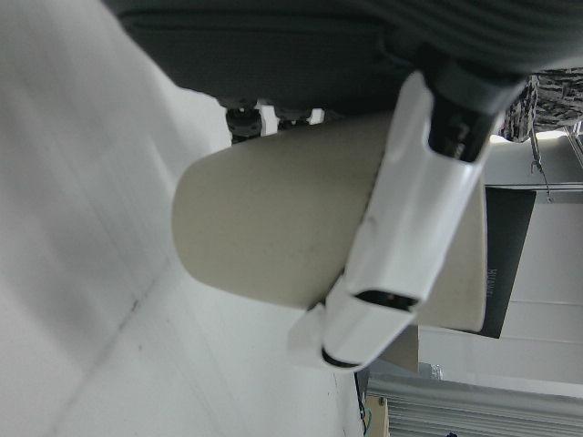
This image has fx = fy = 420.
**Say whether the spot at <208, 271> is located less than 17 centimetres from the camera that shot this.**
yes

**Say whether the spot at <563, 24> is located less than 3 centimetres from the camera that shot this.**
no

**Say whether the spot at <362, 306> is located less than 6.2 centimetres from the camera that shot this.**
no

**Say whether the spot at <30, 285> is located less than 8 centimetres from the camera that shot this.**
no

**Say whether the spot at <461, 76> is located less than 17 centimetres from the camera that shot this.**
yes

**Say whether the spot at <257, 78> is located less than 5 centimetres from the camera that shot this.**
no

